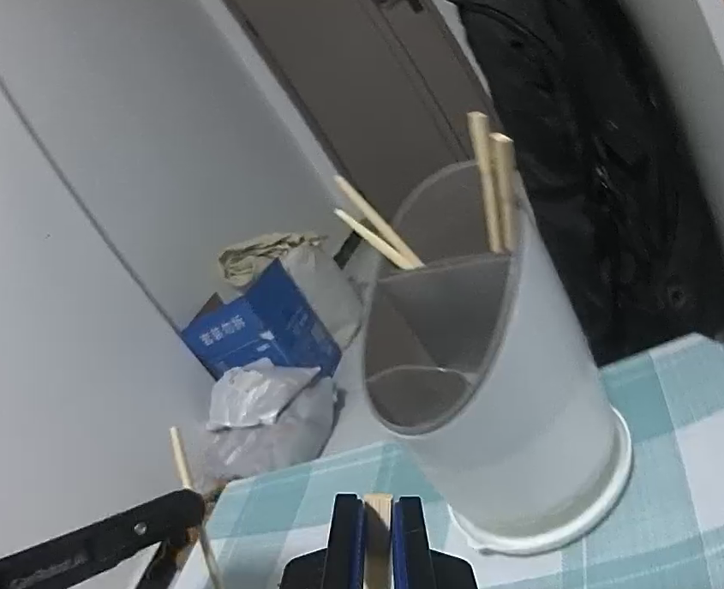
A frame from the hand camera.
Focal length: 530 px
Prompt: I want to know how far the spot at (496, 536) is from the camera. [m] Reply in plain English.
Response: Roughly 0.25 m from the viewpoint.

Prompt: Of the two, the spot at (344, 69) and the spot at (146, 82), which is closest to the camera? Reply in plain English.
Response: The spot at (146, 82) is nearer the lens.

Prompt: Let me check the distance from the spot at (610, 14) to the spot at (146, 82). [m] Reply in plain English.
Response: Best guess: 1.81 m.

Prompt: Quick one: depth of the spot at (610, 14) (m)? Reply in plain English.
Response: I'd say 0.34 m.

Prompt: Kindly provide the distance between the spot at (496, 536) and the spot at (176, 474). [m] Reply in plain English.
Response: Roughly 1.21 m in a straight line.

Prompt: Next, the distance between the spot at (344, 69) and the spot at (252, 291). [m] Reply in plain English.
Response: Estimated: 1.43 m.

